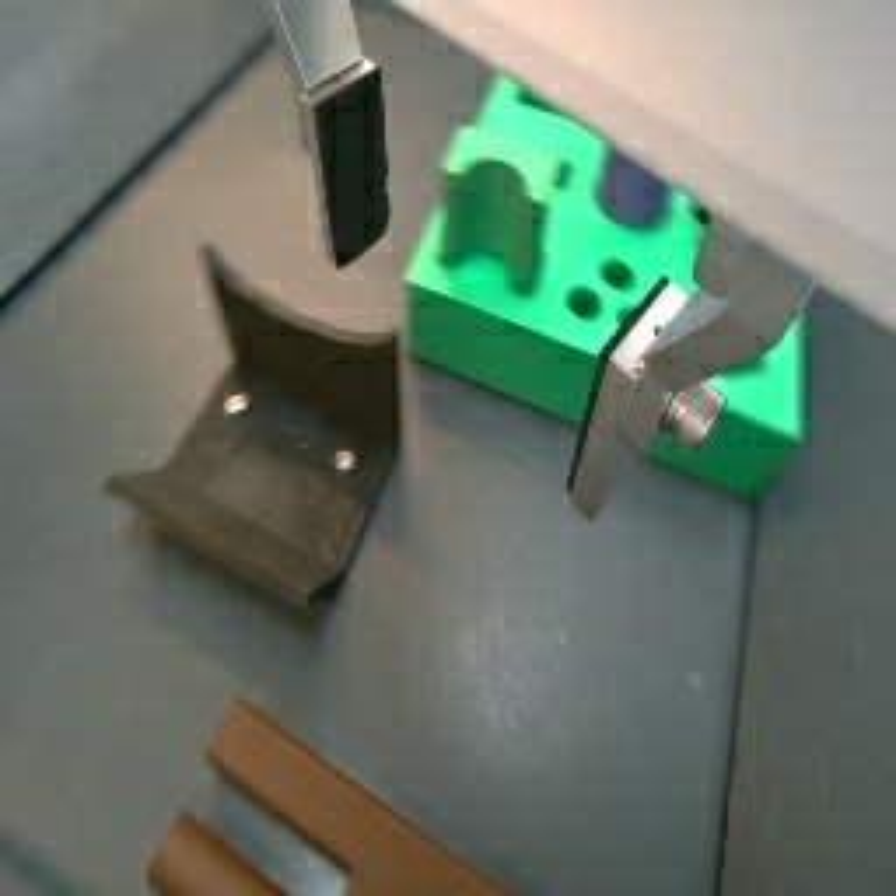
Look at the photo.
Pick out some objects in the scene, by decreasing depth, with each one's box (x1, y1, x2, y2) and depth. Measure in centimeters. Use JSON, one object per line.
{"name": "green block", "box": [406, 77, 805, 500], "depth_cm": 32.6}
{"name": "black curved bracket", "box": [108, 248, 399, 606], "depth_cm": 31.8}
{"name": "brown plastic part", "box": [206, 700, 504, 896], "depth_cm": 22.2}

